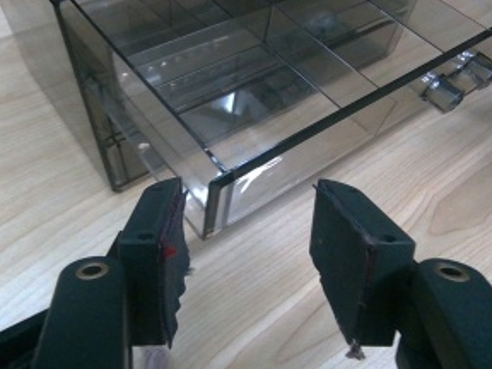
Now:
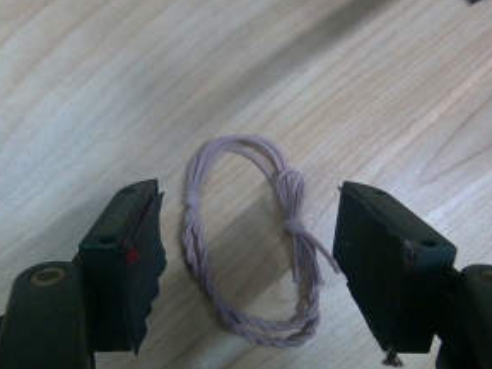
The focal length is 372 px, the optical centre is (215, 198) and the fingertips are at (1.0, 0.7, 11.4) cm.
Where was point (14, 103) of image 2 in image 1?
out of view
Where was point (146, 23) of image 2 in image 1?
[75, 232]
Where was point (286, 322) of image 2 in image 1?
out of view
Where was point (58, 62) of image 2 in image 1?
[6, 258]
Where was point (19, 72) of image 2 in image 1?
out of view
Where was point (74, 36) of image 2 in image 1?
[22, 241]
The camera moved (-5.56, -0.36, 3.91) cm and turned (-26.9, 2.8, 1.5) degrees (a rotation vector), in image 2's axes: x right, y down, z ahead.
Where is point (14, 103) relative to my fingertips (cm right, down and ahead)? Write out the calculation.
Same point in image 1: out of view, so can't triangulate
Depth by eye ≈ 12.5 cm
Right of the camera = (x - centre x) × depth / focal length = (14 - 215) × 12.5 / 372 = -6.8 cm
Down from the camera = (y - centre y) × depth / focal length = (103 - 198) × 12.5 / 372 = -3.2 cm
From the fingertips = (right, down, depth) - fingertips = (-6.8, -3.2, 12.5) - (1.0, 0.7, 11.4) = (-7.8, -3.9, 1.1) cm
Would closing now pinch that exact spot? no
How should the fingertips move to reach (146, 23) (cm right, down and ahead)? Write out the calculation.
Same point in image 1: (75, 232)
Lens distortion: small
Corrected for the turn = (75, 232) rotated by (26.9, -2.8, -1.5) degrees = (41, 53)
Disparity in x = 41 - 146 = -105 px
Pixels from centre = 41 - 215 = -174 px
Depth = (focal length × move right - pixels from centre × move ahead) / disparity = (372 × (-5.56) - (-174) × 3.91) / (-105) = (-2068.32 - (-680.34)) / (-105) = -1387.98 / (-105) = 13.2 cm
Right of the camera = (x - centre x) × depth / focal length = (146 - 215) × 13.2 / 372 = -2.4 cm
Down from the camera = (y - centre y) × depth / focal length = (23 - 198) × 13.2 / 372 = -6.2 cm
From the fingertips = (right, down, depth) - fingertips = (-2.4, -6.2, 13.2) - (1.0, 0.7, 11.4) = (-3.4, -6.9, 1.8) cm
Would closing now pinch that exact spot? no
